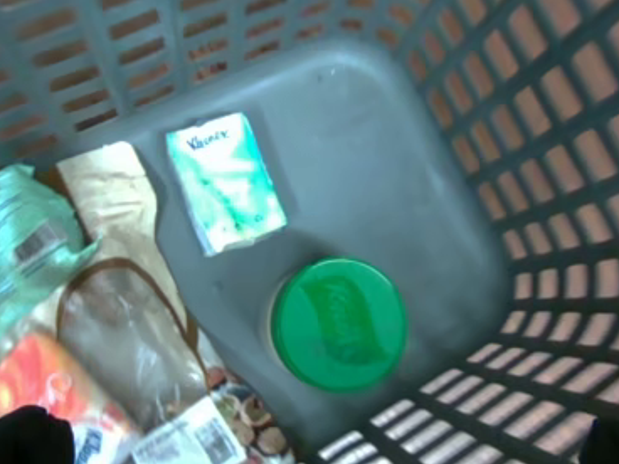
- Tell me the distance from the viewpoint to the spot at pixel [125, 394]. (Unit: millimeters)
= 289
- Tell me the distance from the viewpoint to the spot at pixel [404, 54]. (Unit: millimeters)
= 362
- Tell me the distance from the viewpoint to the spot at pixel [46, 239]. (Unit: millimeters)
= 278
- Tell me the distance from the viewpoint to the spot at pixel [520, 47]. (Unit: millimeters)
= 278
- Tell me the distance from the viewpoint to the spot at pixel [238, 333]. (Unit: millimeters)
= 336
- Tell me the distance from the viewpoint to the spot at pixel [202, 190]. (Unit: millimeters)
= 319
